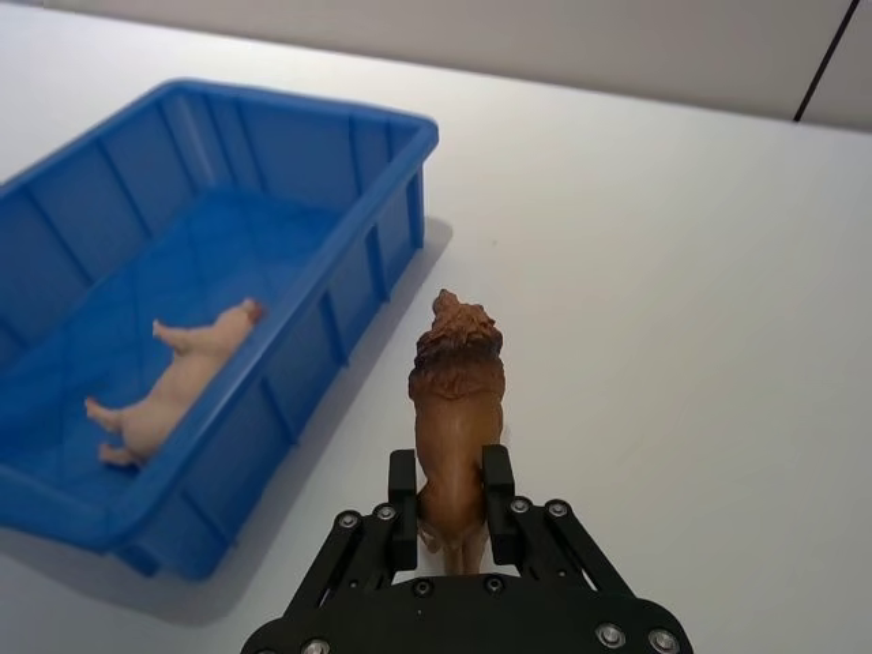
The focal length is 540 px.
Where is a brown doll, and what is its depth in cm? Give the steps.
Position in the image: (455, 388)
Edge pixels: (414, 431), (502, 431)
Size in the image = 502 - 414 = 88 px
Actual size ≈ 2.8 cm
Distance from the camera = focal length · actual size / size in the image = 540 · 2.8 / 88 = 17.2 cm
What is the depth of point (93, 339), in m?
0.275
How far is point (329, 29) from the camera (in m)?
0.513
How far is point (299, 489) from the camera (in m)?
0.222
